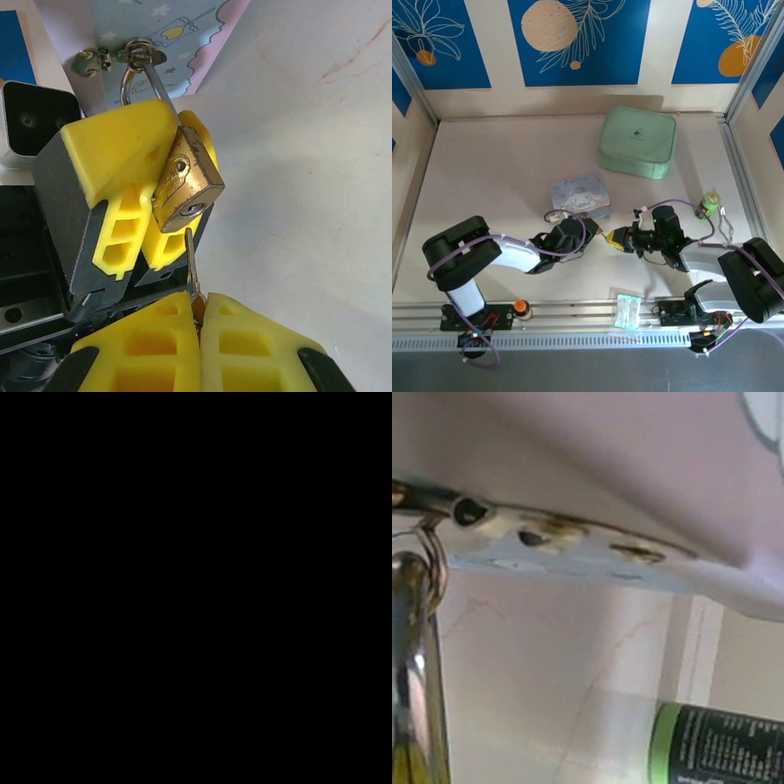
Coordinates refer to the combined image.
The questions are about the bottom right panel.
Quick one: depth of the surface at column 711, row 614? Tell me briefly.
22.0 in, roughly.

please estimate depth for the hasp at column 460, row 516
Tell me briefly.
It's about 2.6 in away.

does the surface at column 463, row 701 sit closer to the lens than the surface at column 430, row 529 does
nope

Given the surface at column 669, row 674 and the surface at column 570, row 684, return the one farther from the camera. Tell me briefly.
the surface at column 669, row 674

In this photo, does the surface at column 769, row 737 lie less than 9 in from the point the shot was taken from?
nope

Would you say the surface at column 682, row 599 lies more than 8 in from where the camera is?
yep

